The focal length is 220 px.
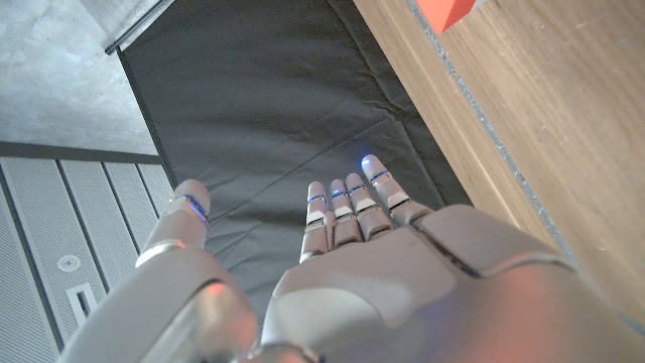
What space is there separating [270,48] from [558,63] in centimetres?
73.4

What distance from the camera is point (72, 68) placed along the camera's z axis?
925 mm

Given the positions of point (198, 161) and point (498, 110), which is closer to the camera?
point (498, 110)

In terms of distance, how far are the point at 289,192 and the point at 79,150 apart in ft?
4.810

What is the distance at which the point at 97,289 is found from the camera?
1.134 metres

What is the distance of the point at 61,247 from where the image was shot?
1.092 meters

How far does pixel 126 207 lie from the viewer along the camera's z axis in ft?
4.737

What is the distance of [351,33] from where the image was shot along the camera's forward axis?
653 millimetres

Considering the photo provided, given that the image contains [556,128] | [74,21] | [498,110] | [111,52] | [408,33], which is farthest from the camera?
[111,52]

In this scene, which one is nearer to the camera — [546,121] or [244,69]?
[546,121]

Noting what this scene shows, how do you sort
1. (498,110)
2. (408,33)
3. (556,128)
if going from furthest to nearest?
(408,33)
(498,110)
(556,128)

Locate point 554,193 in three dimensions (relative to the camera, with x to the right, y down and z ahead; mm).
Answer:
(268, 6, 254)

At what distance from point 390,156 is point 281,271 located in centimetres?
47.9

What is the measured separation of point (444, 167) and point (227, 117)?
70.7cm

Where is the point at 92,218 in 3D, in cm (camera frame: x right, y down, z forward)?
(-125.8, 15.8, 125.1)

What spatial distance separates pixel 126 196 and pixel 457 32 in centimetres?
187.2

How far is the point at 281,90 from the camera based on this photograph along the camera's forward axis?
0.726m

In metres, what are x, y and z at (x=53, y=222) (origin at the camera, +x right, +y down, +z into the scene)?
(-1.300, 0.157, 1.106)

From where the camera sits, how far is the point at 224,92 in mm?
791

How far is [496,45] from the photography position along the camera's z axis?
226mm

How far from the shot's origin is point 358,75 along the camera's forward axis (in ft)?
2.142

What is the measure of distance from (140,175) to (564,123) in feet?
6.705
